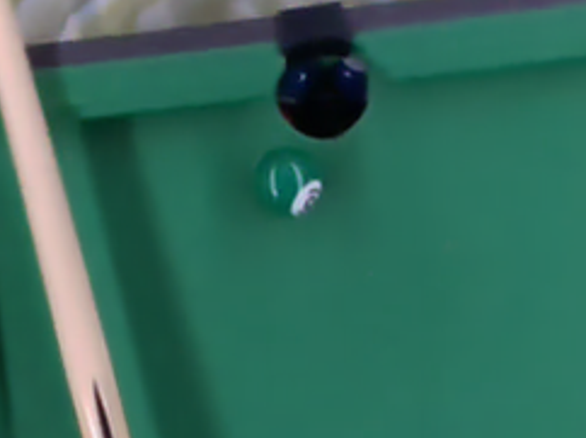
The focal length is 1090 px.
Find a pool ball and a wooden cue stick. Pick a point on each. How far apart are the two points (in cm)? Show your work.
Pool ball: at (291, 187), depth ≈ 39.3 cm
Wooden cue stick: at (44, 221), depth ≈ 37.3 cm
Offset across the image ≈ 8.5 cm
Depth offset = 39.3 − 37.3 = 2.0 cm
Straight-line distance = √(offset across the image² + depth offset²) = √(8.5² + 2.0²) = 8.7 cm
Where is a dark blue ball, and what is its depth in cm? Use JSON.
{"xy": [323, 88], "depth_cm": 39.9}
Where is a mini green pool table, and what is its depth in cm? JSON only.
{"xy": [533, 313], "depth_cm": 40.7}
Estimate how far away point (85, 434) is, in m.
0.375
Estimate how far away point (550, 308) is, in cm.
40.7
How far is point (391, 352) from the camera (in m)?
0.408
